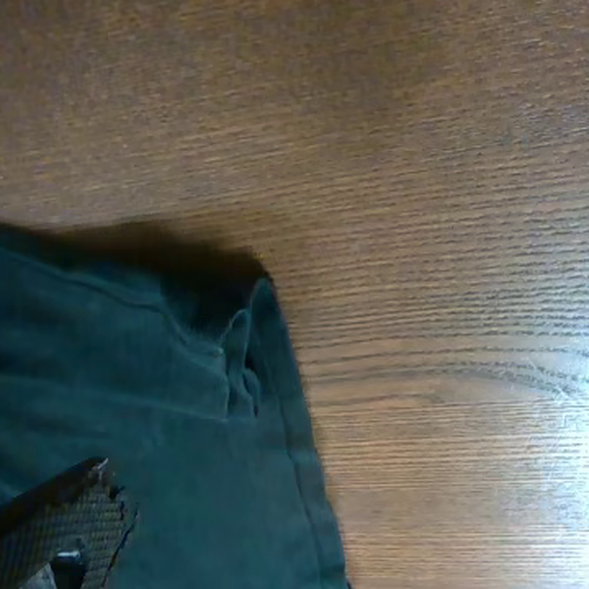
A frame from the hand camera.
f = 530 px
1. Give the depth of the dark garment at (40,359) relative to the camera. Give it in cm. Round it.
21 centimeters
2. The dark garment, left or right of the fingertips, and how much? Give it in cm. Round it.
left 13 centimeters
